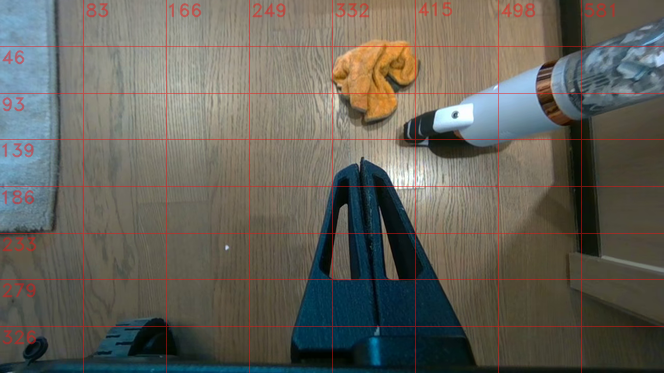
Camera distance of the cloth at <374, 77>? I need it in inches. roughly 21.0 inches
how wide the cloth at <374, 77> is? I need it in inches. roughly 5.2 inches
